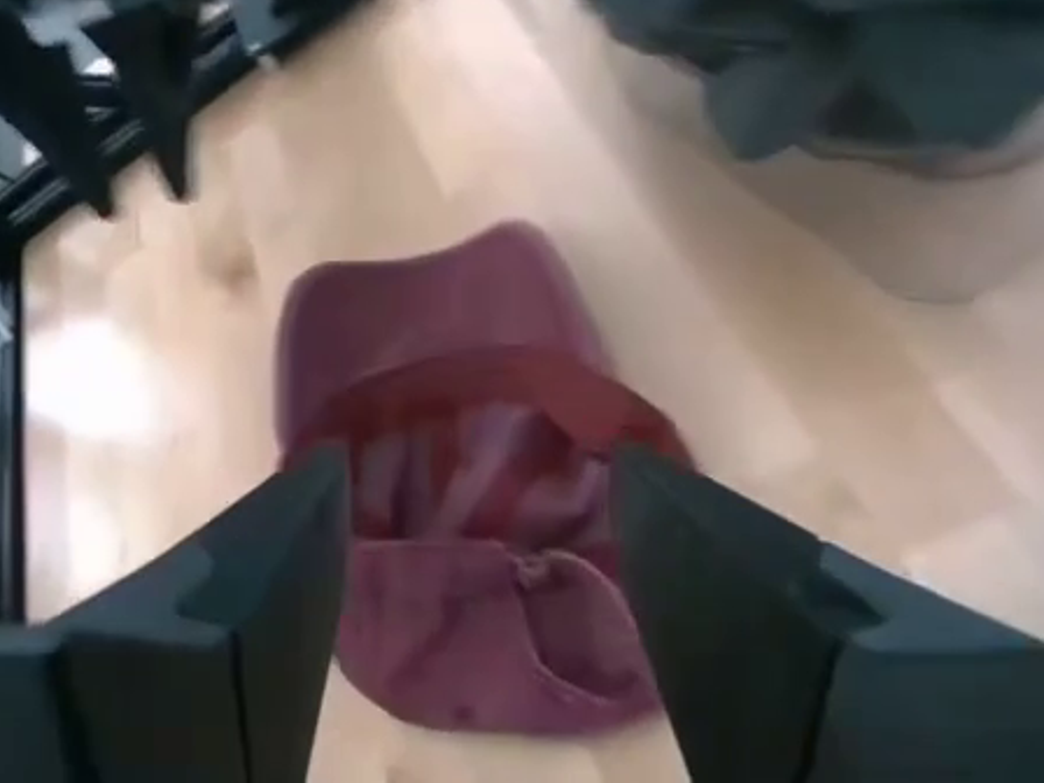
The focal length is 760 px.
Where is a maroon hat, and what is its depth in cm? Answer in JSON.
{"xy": [443, 360], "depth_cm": 40.7}
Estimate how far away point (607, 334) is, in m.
0.387
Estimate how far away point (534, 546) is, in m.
0.333
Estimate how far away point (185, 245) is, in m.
0.590
